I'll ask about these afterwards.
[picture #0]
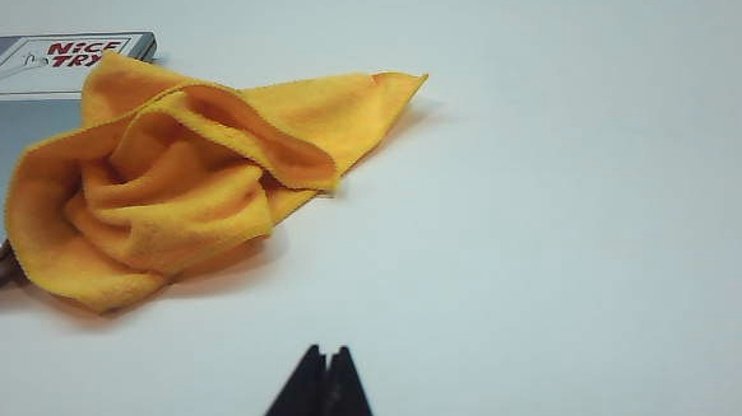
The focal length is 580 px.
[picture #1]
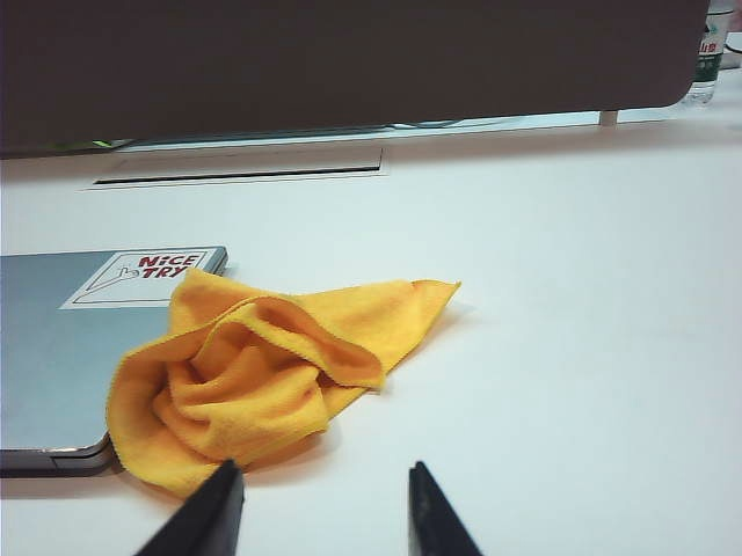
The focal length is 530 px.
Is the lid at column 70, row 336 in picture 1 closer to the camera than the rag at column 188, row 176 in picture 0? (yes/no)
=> no
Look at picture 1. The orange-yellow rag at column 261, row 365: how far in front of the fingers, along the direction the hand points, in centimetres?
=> ~17.0 cm
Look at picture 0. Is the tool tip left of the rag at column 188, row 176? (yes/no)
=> no
